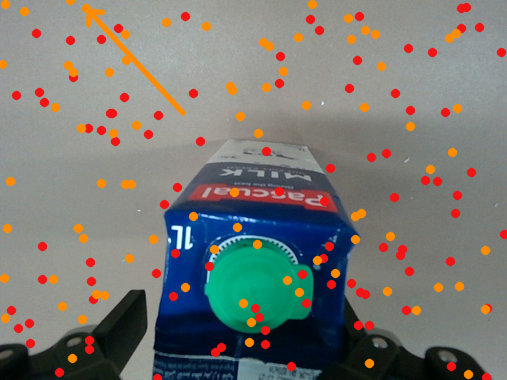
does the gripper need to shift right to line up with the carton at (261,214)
Yes.
